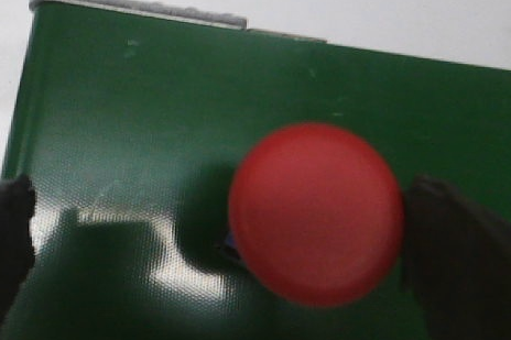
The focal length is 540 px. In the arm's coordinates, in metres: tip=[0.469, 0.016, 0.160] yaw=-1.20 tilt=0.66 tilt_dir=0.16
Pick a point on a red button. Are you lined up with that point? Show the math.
Red button: at (316, 212)
Going straight down, the gripper lands at: (178, 249)
Error right in the image ≈ 0.019 m
Error up in the image ≈ 0.008 m
Image right, in the arm's axes = (cos(yaw), sin(yaw)) = (cos(-1.20), sin(-1.20)) = (0.362, -0.932)
Image up, in the arm's axes = (-sin(yaw), cos(yaw)) = (0.932, 0.362)
Move = error right × image right + error up × image up = 0.019 × (0.362, -0.932) + 0.008 × (0.932, 0.362) = (0.014, -0.015) m
Target = tip + move = (0.469, 0.016) + (0.014, -0.015) = (0.483, 0.001) m
Length of the move = √(0.014² + (-0.015)²) = 0.021 m
Lined up (within 0.02 m)? 0.021 ≥ 0.02, so no
